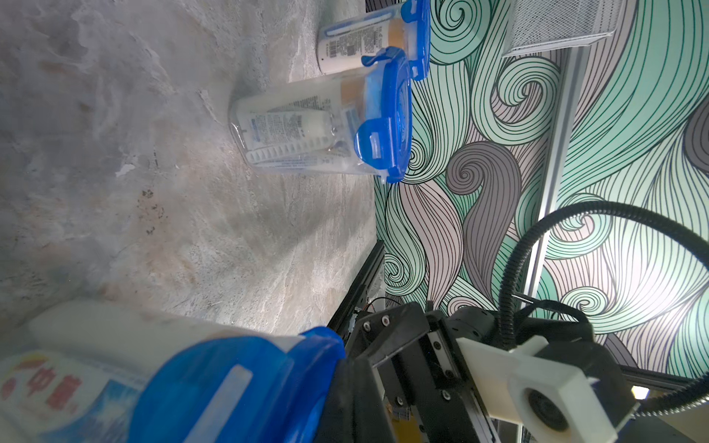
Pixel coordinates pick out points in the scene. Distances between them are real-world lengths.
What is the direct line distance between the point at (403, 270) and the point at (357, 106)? approx. 26.6 inches
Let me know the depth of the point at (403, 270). approx. 31.2 inches
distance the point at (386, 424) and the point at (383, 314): approx. 5.4 inches
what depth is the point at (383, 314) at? approx. 7.8 inches
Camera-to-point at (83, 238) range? approx. 5.2 inches
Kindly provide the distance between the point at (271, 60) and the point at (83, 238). approx. 8.4 inches
